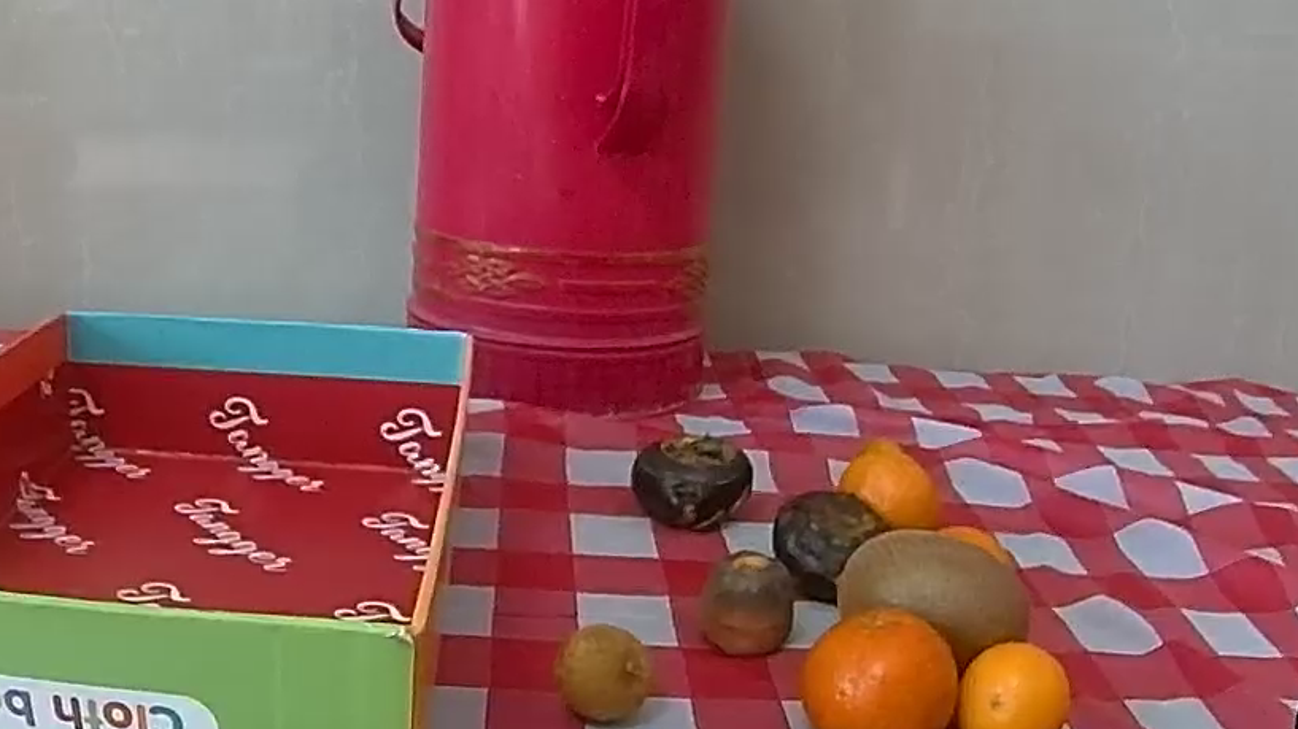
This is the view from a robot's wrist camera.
To move the view from the tall red thermos seen at 569,26 over to the kiwi seen at 934,591, should the frame pan left or right? Right
Which direction should the tall red thermos seen at 569,26 be pushed, away from the camera or toward the camera, so it ends up the same distance from the lens as the kiwi seen at 934,591? Toward the camera
Suppose a depth sensor read the kiwi seen at 934,591 as exactly as far away as the tall red thermos seen at 569,26, and the reading for the tall red thermos seen at 569,26 was accurate. Was the reading for the kiwi seen at 934,591 too low or too high? Too high
If your gaze crosses the photo side to side and lands on the kiwi seen at 934,591 later than the tall red thermos seen at 569,26, which edge is it heading toward, left or right? Right
If your eyes travel up the frame, which of the tall red thermos seen at 569,26 or the small brown fruit seen at 602,674 is the final one they meet? The tall red thermos
To drag a selection box from the center of the tall red thermos seen at 569,26 to the center of the small brown fruit seen at 602,674 in top-origin pixel coordinates, would the y displacement be positive or negative? Positive
